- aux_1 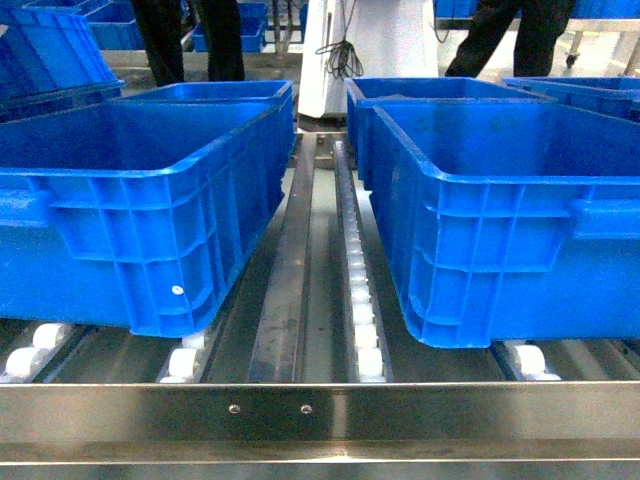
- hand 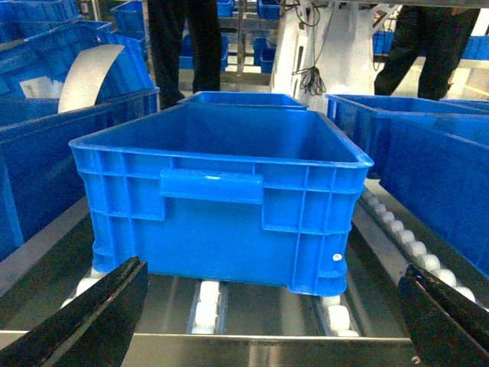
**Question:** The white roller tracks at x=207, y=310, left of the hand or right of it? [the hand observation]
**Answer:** Left.

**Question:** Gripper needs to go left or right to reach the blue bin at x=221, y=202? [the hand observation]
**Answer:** Left.

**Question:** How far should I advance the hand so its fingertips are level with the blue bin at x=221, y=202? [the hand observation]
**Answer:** 19.4 cm.

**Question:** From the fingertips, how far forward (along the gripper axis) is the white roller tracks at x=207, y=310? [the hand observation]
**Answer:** 14.4 cm.

